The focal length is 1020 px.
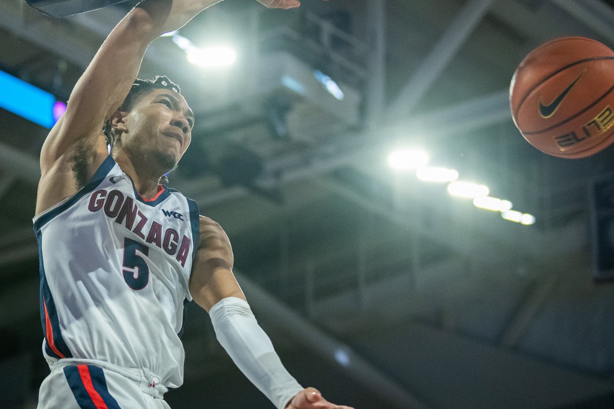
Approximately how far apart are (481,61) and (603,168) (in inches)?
87.7

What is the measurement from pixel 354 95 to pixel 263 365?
7712 millimetres

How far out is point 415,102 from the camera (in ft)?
32.0

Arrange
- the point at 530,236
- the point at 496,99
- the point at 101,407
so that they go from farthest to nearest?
the point at 530,236, the point at 496,99, the point at 101,407

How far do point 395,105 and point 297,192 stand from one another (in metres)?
3.46

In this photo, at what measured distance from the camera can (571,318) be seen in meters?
13.8

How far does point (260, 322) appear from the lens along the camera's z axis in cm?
1414

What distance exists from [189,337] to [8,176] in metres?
4.67

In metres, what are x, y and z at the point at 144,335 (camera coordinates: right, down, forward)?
(-0.42, 0.34, 2.65)

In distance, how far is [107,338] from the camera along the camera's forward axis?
8.51ft

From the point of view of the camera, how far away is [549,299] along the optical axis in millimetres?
14090

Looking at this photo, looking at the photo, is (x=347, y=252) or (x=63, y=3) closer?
(x=63, y=3)

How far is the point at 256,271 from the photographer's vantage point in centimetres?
1576

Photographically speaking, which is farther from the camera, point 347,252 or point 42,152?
point 347,252

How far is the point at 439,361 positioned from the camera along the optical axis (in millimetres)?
14465

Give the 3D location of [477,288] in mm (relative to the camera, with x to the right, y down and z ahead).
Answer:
(2344, 1160, 14217)

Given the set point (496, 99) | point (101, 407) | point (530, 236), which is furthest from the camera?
point (530, 236)

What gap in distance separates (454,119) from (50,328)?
7.41 meters

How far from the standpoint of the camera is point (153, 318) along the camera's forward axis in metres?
2.69

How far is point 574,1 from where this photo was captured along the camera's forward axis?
8.44 meters

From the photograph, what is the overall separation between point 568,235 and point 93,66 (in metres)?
11.6

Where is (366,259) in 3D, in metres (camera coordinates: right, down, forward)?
(0.87, 0.81, 15.13)

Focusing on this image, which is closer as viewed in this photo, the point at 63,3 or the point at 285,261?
the point at 63,3
